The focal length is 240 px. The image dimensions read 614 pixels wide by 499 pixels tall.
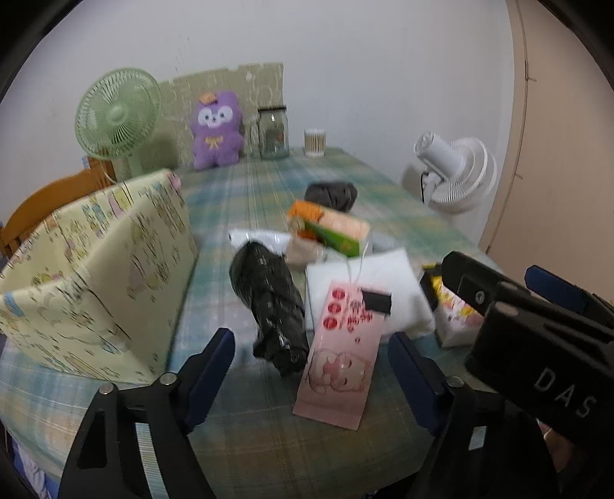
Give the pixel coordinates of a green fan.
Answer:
[117, 115]

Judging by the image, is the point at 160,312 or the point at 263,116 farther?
the point at 263,116

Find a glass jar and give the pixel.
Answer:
(273, 133)

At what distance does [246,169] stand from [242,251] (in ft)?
1.290

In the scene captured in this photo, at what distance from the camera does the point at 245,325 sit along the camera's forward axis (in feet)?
0.558

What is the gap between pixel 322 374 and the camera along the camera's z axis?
0.126 m

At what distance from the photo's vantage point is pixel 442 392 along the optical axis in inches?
2.44

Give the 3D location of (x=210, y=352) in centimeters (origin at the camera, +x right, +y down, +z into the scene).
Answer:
(-4.1, 3.5, 8.8)

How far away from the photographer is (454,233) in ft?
0.891

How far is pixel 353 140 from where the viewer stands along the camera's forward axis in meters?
0.665

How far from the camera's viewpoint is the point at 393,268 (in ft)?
0.544

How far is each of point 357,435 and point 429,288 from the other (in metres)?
0.125

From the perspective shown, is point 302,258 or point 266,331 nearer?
point 266,331

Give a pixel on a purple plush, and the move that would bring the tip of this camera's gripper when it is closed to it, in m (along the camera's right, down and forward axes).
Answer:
(217, 131), offset (-0.225, -0.371, 0.343)

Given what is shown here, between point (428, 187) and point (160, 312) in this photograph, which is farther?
point (428, 187)

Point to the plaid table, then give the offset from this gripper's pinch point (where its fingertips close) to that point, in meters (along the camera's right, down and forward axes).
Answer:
[253,192], offset (-0.093, -0.162, 0.242)

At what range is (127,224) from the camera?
10.5cm

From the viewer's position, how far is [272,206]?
32.7 cm

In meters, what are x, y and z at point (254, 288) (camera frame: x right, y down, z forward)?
(-0.034, 0.013, 0.144)

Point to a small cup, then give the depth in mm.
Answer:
[315,142], 536 mm

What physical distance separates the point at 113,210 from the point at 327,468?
0.929 ft

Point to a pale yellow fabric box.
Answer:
(96, 276)

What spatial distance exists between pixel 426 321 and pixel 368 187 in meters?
0.301
